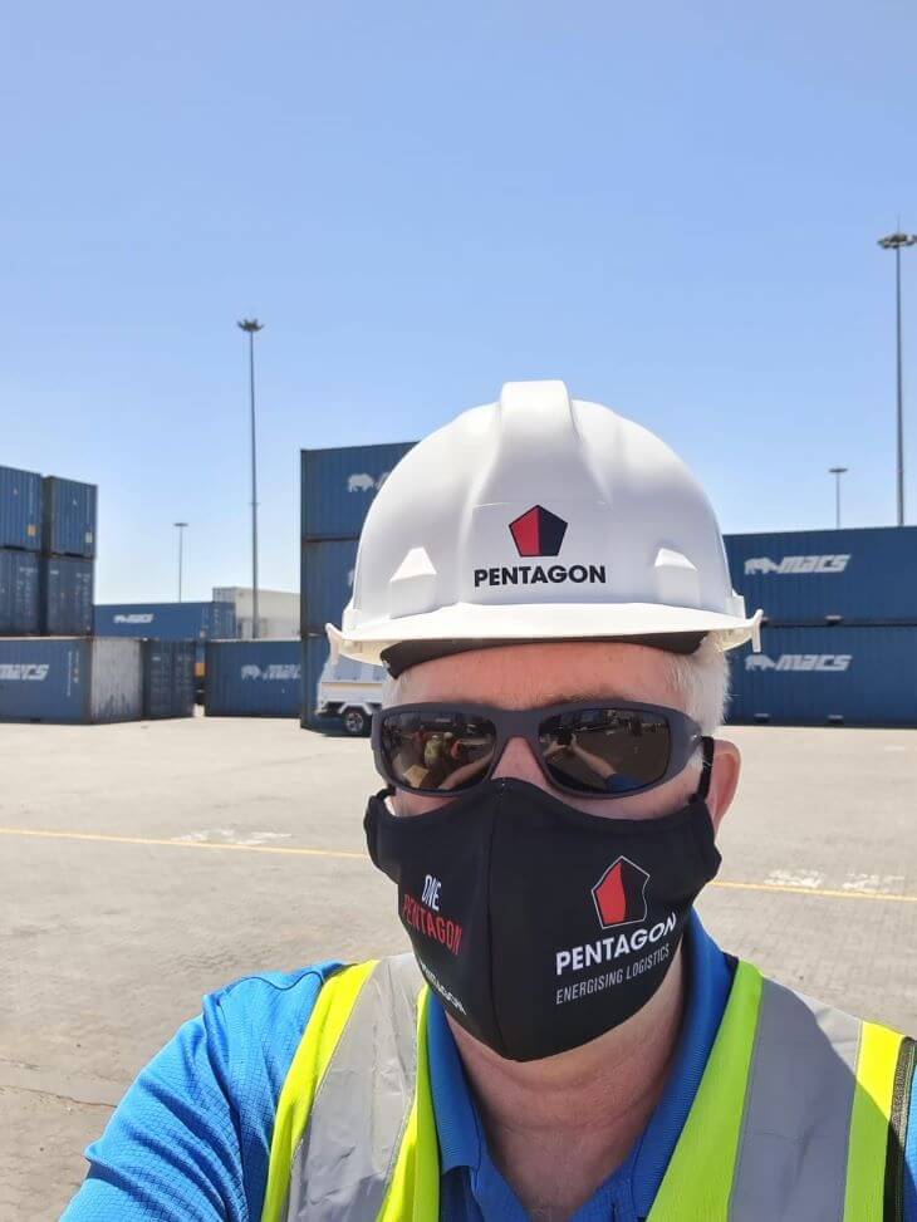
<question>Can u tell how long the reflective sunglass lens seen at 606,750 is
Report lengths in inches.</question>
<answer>approx. 2.5 in</answer>
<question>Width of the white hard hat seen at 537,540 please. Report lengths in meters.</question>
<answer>approx. 0.187 m</answer>
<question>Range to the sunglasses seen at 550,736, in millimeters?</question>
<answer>approx. 607 mm</answer>
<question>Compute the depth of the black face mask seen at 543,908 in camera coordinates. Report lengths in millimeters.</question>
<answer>approx. 580 mm</answer>
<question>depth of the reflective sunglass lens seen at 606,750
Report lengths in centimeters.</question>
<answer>approx. 60.4 cm</answer>
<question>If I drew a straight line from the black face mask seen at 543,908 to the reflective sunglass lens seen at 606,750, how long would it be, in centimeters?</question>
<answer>approx. 8.2 cm</answer>
